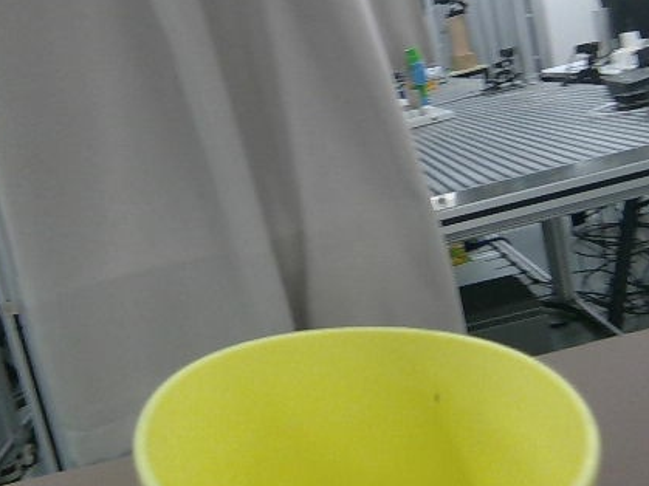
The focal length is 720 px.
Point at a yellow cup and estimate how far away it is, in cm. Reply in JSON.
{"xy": [336, 432], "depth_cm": 15.4}
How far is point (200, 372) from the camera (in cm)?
14.1
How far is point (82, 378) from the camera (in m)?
0.97
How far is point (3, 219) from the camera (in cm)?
95.0
